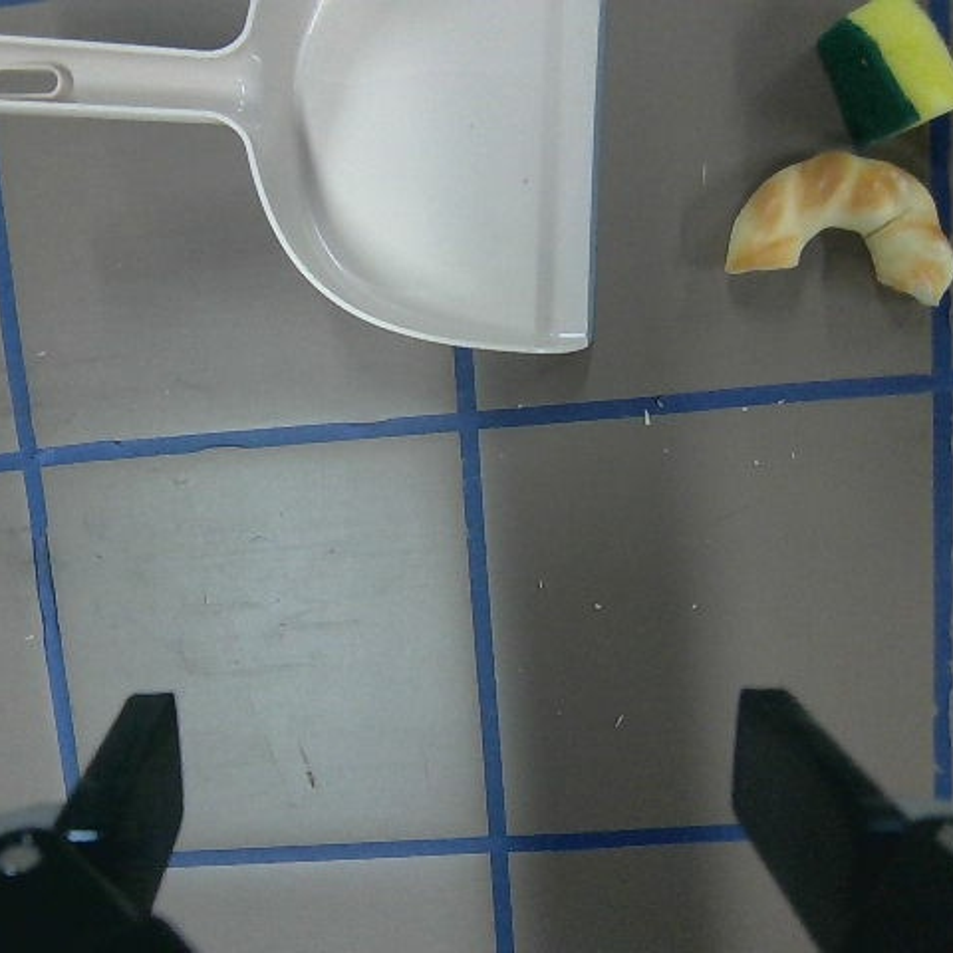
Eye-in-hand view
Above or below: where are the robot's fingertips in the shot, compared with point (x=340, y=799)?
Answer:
above
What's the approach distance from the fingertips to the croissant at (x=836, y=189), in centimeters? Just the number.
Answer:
30.6
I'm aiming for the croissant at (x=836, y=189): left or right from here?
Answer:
right
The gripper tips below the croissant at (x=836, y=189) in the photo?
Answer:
yes
